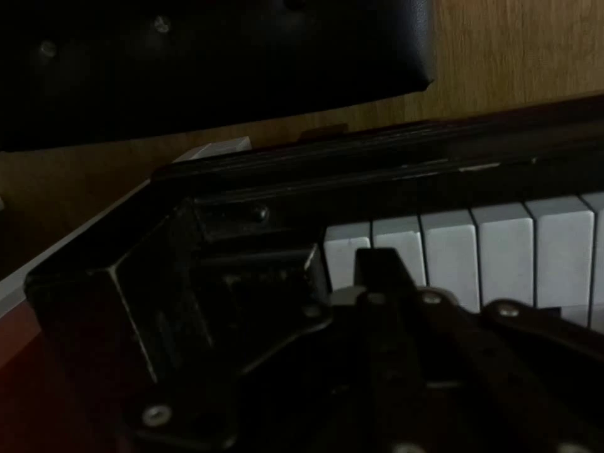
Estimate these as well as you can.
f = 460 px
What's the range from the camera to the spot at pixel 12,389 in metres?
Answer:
0.352
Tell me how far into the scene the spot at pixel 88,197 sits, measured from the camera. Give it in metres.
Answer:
1.090
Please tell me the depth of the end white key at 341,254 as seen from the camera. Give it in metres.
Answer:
0.220
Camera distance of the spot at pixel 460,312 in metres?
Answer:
0.123
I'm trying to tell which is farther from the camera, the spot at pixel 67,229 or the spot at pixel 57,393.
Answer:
spot at pixel 67,229
